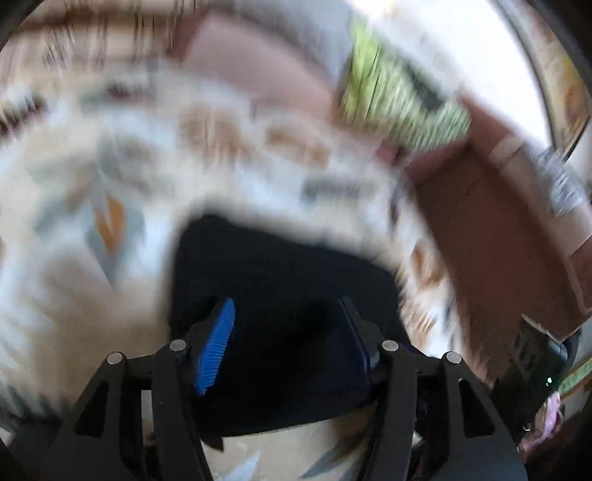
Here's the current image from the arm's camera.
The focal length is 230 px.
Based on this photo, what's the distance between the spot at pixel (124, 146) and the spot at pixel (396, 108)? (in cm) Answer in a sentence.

The vector from the spot at pixel (124, 146) to the spot at pixel (396, 108) has a length of 59.2 centimetres.

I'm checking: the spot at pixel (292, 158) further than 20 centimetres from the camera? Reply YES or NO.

YES.

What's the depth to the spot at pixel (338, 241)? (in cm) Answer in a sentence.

The distance from the camera to the spot at pixel (338, 241) comes out to 27.9 centimetres.

